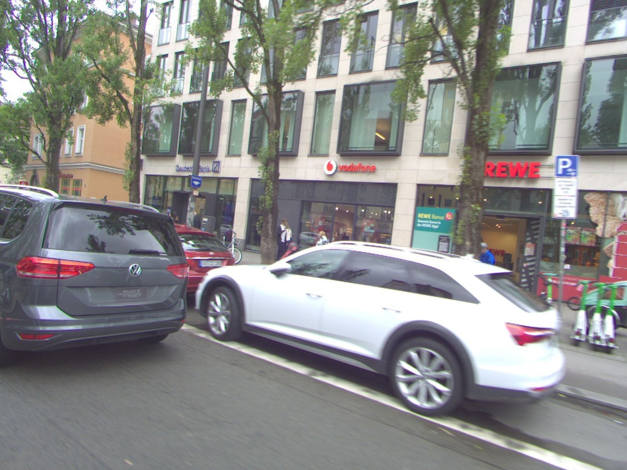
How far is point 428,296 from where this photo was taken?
3.69 m

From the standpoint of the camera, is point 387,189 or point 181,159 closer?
point 387,189

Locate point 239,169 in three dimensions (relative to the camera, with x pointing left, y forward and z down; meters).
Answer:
(4.13, 22.20, -3.52)

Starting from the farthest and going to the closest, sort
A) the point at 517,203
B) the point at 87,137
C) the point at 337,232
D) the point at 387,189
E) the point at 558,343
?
the point at 87,137, the point at 337,232, the point at 387,189, the point at 517,203, the point at 558,343

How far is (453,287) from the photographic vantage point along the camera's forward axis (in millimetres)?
3718

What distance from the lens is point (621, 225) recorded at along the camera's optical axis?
12422 millimetres

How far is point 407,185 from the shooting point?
16578 millimetres

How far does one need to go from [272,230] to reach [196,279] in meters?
8.17

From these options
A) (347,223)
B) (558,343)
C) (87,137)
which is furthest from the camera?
(87,137)

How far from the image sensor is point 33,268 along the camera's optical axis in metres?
3.27

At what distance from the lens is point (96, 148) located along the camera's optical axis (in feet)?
113

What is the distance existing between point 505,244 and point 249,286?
25.2 meters

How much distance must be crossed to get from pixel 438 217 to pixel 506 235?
12.9 meters

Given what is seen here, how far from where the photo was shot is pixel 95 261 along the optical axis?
3.35 m

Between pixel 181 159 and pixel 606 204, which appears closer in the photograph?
pixel 606 204

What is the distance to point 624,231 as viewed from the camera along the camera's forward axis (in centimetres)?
1236

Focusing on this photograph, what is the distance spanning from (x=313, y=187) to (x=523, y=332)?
16.6 metres

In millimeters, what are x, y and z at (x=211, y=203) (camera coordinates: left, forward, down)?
(5933, 23137, -1782)

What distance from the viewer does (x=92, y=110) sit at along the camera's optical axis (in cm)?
1667

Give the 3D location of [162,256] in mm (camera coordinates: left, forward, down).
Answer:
(1437, 3794, 197)

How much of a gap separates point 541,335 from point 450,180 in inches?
520

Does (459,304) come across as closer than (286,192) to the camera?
Yes

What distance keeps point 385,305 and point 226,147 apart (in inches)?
812
